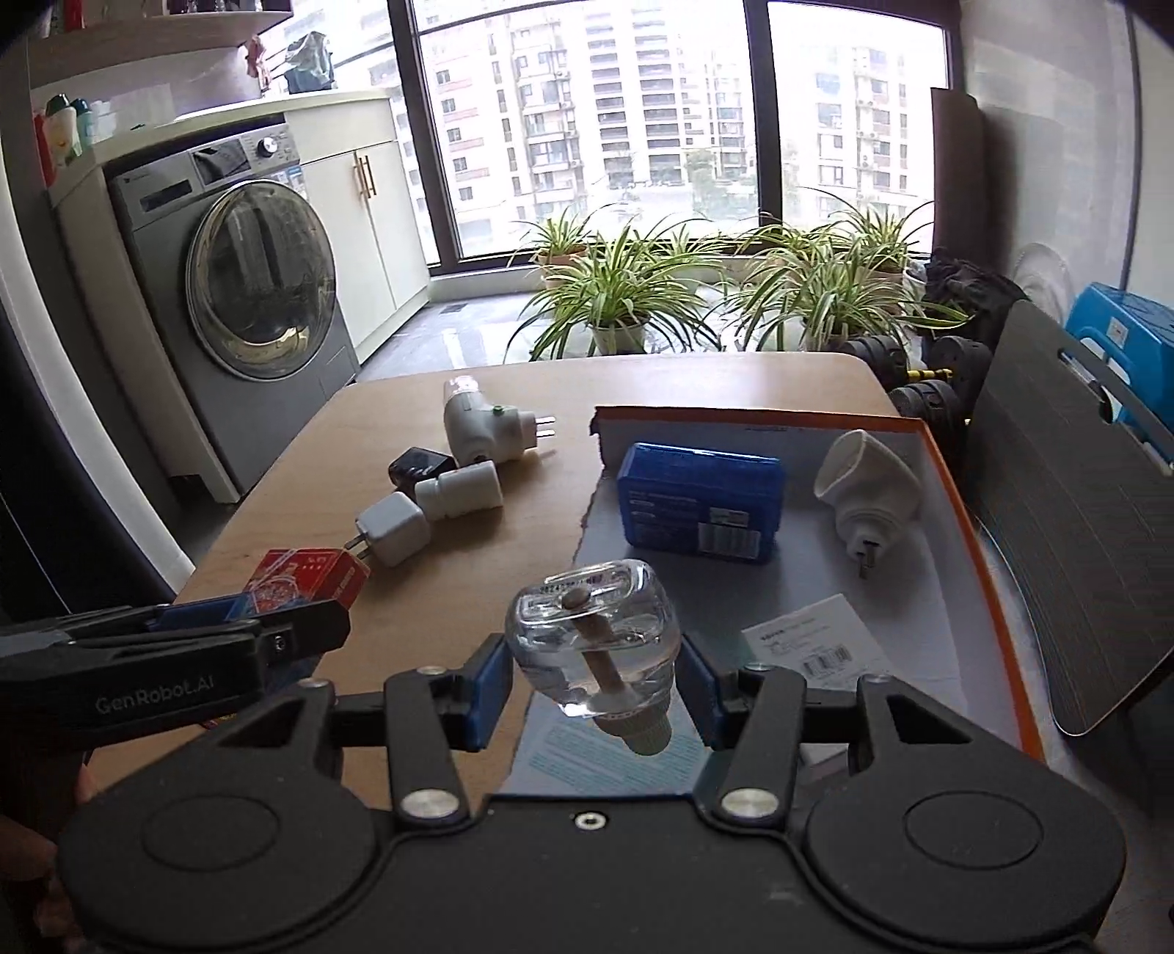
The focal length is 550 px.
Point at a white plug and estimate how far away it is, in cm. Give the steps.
Location: (483, 432)
Edges: (444, 423), (534, 414)
Apparent span = √((534 - 444)² + (423 - 414)²) = 90 px
Actual span ≈ 6.6 cm
Depth = focal length · actual span / apparent span = 550 · 6.6 / 90 = 40.3 cm
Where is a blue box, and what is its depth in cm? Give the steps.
Location: (690, 501)
Edges: (618, 493), (781, 512)
Apparent span = √((781 - 618)² + (512 - 493)²) = 164 px
Actual span ≈ 8.5 cm
Depth = focal length · actual span / apparent span = 550 · 8.5 / 164 = 28.5 cm
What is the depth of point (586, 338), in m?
1.235
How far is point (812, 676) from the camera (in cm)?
21.1
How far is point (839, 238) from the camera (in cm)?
125.4
